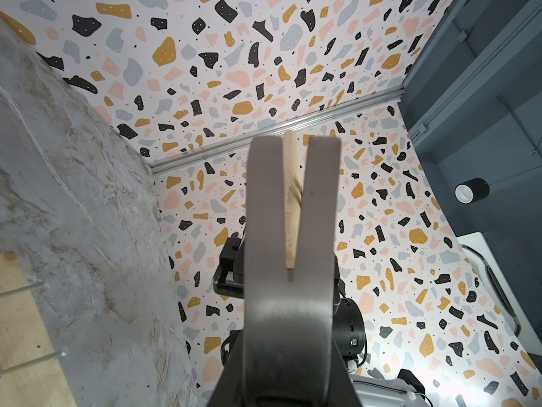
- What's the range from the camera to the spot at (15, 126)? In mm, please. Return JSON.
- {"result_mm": 287}
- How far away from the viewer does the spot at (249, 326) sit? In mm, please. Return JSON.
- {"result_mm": 63}
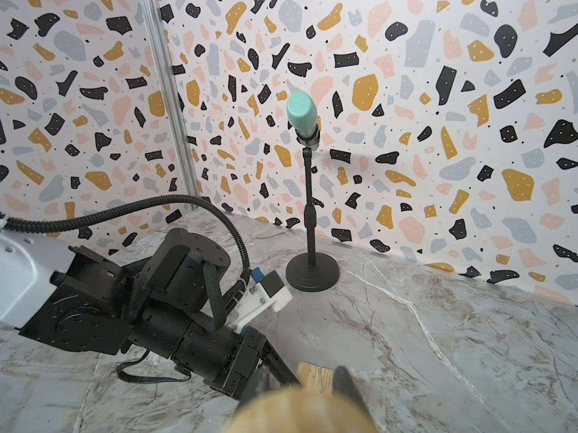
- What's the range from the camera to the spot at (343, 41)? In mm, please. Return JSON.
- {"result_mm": 576}
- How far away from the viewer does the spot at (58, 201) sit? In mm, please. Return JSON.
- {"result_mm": 717}
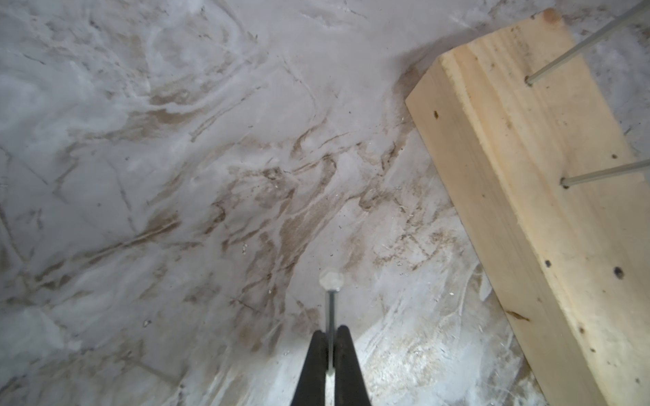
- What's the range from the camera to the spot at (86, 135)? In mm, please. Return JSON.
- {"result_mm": 132}
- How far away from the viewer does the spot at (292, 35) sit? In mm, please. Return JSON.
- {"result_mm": 155}
